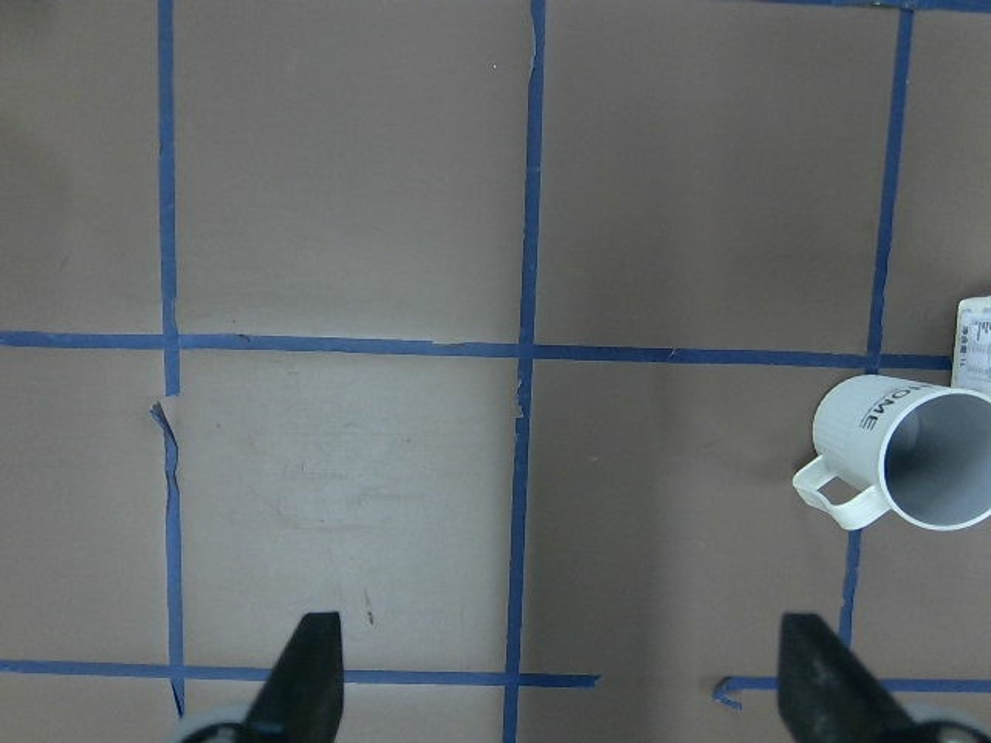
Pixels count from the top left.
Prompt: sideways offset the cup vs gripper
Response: 271 mm right.

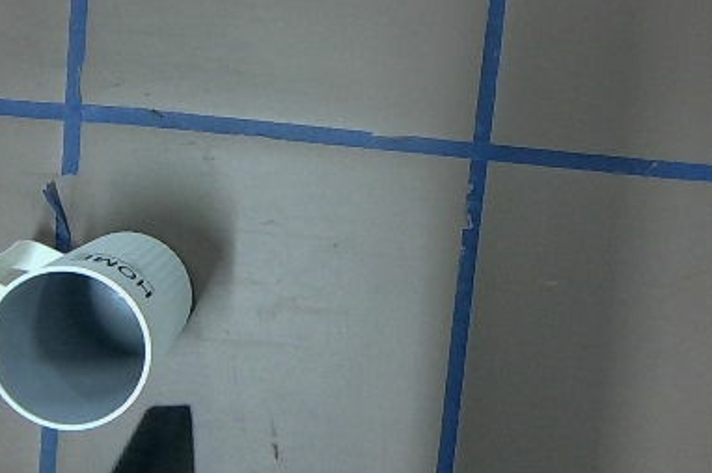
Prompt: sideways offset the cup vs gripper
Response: 196 mm left.

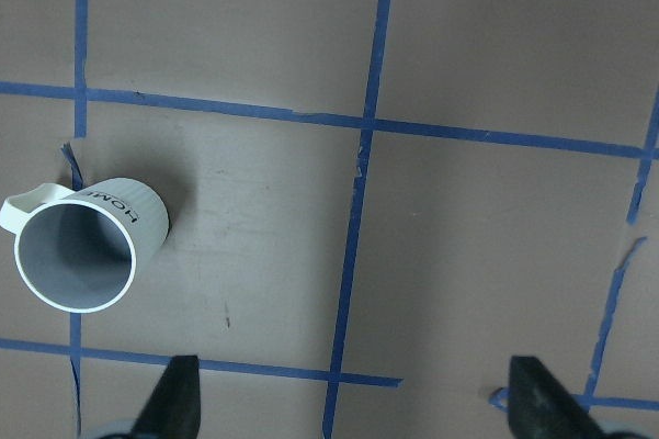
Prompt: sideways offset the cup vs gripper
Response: 206 mm left.

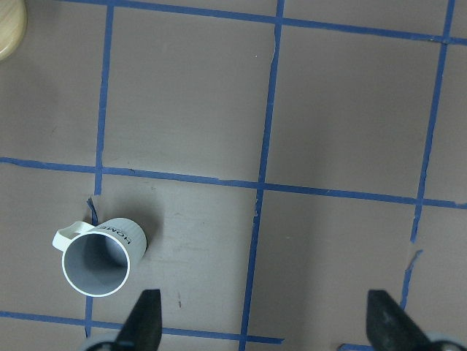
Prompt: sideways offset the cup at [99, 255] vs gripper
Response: 216 mm left.

